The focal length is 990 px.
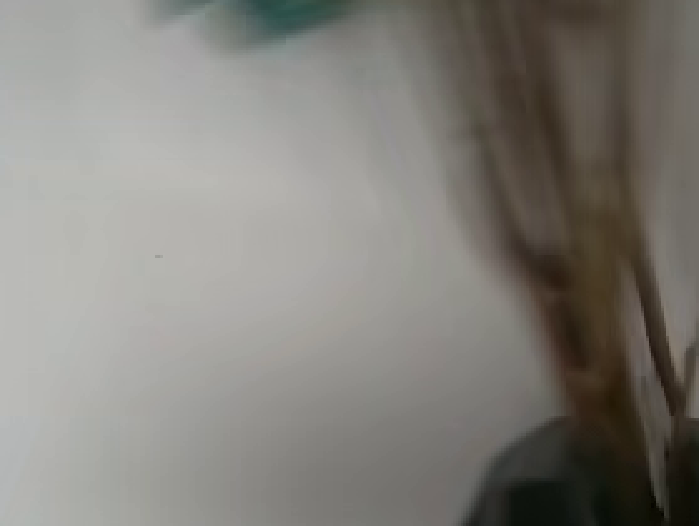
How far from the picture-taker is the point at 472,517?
7.9 cm

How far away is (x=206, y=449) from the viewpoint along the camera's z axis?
0.104m

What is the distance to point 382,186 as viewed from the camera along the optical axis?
10.6 centimetres

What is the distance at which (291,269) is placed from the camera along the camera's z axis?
0.106m

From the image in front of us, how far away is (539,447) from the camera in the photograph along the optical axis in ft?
0.285

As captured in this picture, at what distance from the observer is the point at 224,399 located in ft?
0.344
